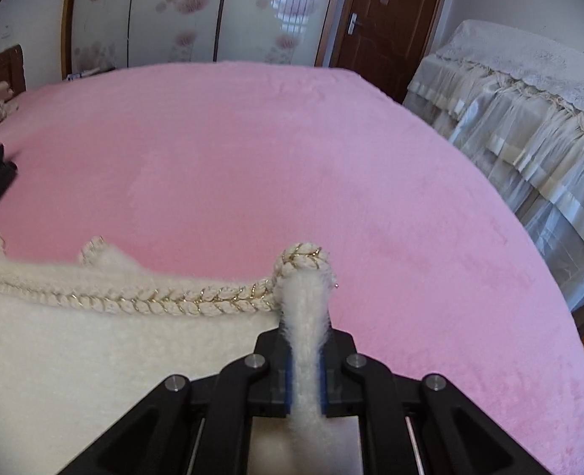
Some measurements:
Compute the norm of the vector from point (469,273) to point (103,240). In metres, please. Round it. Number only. 0.31
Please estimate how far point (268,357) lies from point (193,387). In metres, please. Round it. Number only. 0.03
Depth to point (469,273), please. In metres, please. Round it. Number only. 0.20
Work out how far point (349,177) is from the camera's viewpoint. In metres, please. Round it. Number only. 0.28
